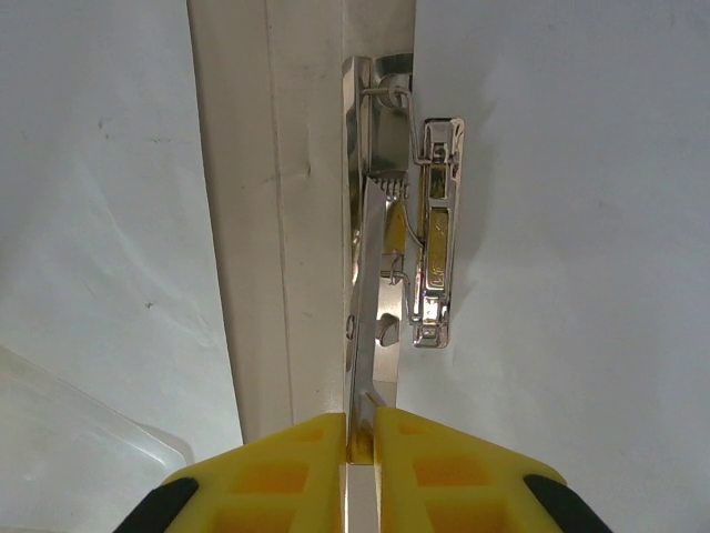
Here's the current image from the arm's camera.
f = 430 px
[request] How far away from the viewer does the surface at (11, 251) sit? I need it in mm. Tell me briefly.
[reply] 144 millimeters from the camera.
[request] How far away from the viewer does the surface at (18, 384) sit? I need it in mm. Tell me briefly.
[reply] 166 millimeters from the camera.
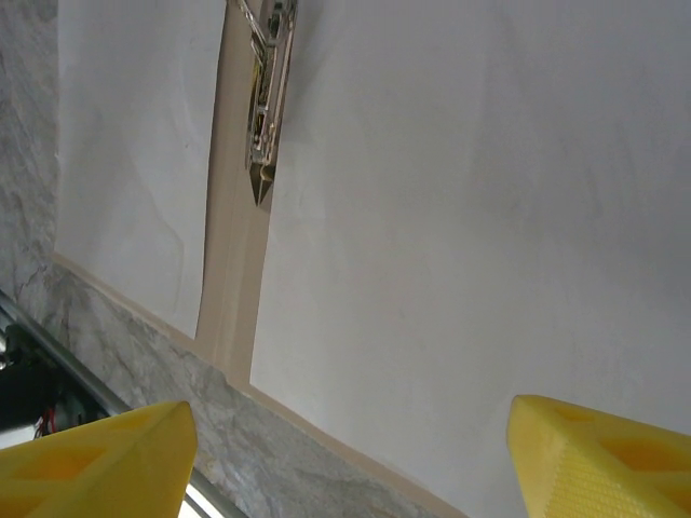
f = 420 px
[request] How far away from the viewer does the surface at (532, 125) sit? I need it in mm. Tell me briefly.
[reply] 142 millimeters from the camera.
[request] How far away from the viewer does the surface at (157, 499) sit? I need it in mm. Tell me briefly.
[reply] 77 millimeters from the camera.
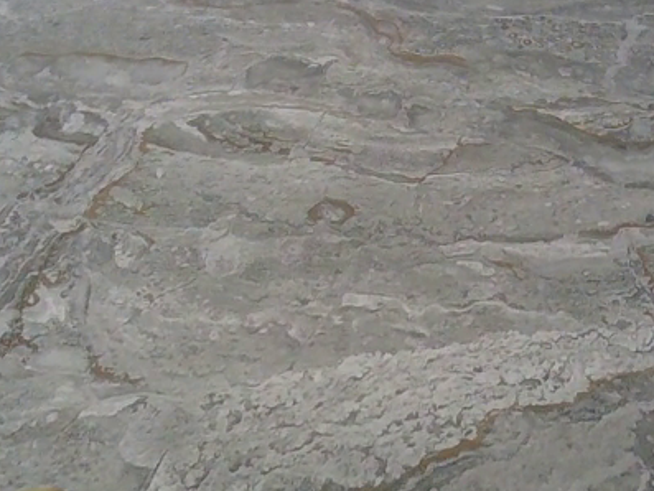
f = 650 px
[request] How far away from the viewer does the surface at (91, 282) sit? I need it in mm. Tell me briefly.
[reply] 193 millimeters from the camera.
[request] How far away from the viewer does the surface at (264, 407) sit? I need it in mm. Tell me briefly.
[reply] 164 millimeters from the camera.
